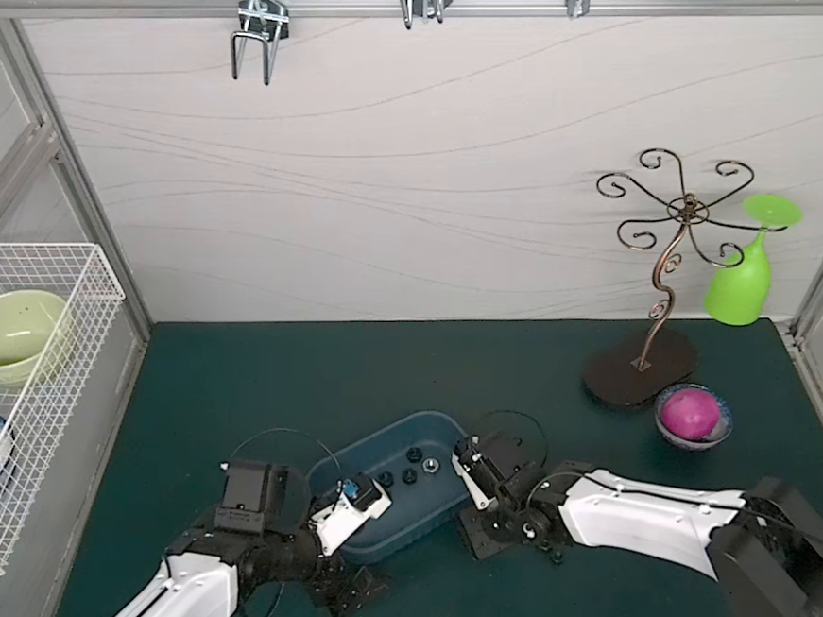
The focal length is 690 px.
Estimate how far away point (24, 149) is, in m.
0.90
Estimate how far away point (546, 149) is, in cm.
99.1
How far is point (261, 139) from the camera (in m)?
1.00
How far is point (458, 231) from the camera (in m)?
1.15
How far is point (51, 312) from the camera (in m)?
0.73
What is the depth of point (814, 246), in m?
1.14
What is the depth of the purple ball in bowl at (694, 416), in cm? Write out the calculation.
Actual size ≈ 11.2 cm
Opposite edges: (694, 380), (694, 451)
Size in pixels = 451 − 380 = 71 px
Distance from the camera = focal length × actual size ÷ size in pixels = 690 × 11.2 ÷ 71 = 108.8 cm
